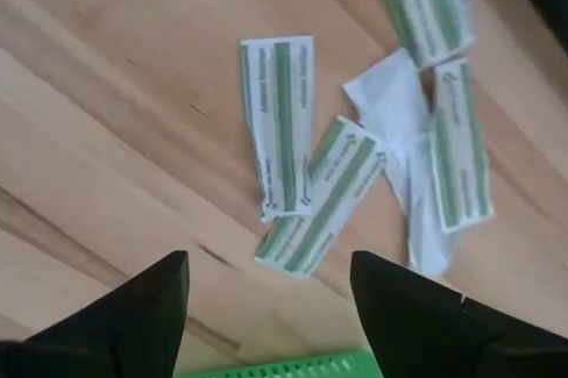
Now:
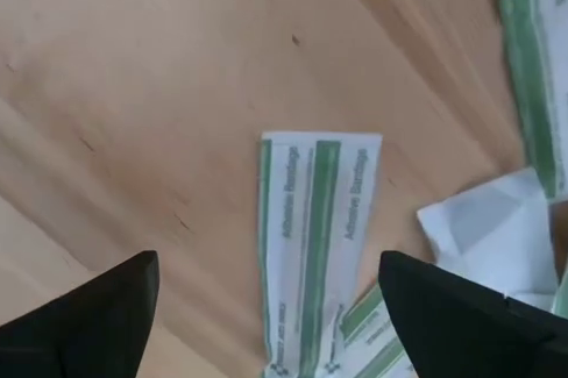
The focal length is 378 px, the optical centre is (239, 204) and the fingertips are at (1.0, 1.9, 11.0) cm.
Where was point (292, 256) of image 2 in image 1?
[270, 125]
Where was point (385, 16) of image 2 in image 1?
out of view
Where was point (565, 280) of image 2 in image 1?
[435, 119]
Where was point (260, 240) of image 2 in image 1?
[247, 116]
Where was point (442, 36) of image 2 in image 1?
out of view
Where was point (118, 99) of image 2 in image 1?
[149, 29]
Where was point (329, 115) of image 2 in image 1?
[280, 26]
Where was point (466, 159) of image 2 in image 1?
[366, 47]
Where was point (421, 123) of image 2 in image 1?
[335, 27]
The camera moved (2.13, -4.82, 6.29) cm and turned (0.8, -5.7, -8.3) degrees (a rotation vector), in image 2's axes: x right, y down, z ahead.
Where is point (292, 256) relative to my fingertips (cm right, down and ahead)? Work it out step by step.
Same point in image 1: (270, 125)
Lens distortion: small
With the camera's turn undone = (270, 125) rotated by (-0.8, 5.7, 8.3) degrees = (319, 137)
Disparity in y = 137 - 256 = -119 px
Pixels from centre = 137 - 204 = -67 px
Depth = (focal length · move down - pixels from centre · move ahead) / disparity = (378 · (-4.82) - (-67) · 6.29) / (-119) = (-1821.96 - (-421.43)) / (-119) = -1400.53 / (-119) = 11.8 cm
Right of the camera = (x - centre x) · depth / focal length = (292 - 239) · 11.8 / 378 = 1.7 cm
Down from the camera = (y - centre y) · depth / focal length = (256 - 204) · 11.8 / 378 = 1.6 cm
From the fingertips = (right, down, depth) - fingertips = (1.7, 1.6, 11.8) - (1.0, 1.9, 11.0) = (0.7, -0.3, 0.8) cm
Would the fingertips close on that exact spot? maybe
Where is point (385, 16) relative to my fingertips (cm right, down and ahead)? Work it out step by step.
Same point in image 1: out of view, so can't triangulate
Depth by eye ≈ 9.5 cm
Right of the camera = (x - centre x) · depth / focal length = (385 - 239) · 9.5 / 378 = 3.7 cm
Down from the camera = (y - centre y) · depth / focal length = (16 - 204) · 9.5 / 378 = -4.7 cm
From the fingertips = (right, down, depth) - fingertips = (3.7, -4.7, 9.5) - (1.0, 1.9, 11.0) = (2.7, -6.6, -1.5) cm
Would the fingertips close on that exact spot? no
